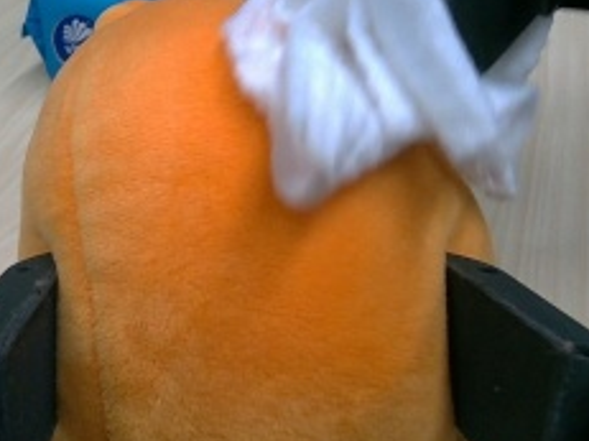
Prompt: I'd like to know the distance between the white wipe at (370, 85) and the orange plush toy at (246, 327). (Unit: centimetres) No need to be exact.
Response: I get 4 centimetres.

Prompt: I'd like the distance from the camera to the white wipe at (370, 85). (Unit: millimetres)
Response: I'd say 89 millimetres.

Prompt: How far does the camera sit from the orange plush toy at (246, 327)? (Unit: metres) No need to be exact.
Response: That's 0.07 metres.

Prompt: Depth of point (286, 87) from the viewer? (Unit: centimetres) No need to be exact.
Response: About 9 centimetres.

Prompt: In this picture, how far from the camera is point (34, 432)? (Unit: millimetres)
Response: That's 69 millimetres.

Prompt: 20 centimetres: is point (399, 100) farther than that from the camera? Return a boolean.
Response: false

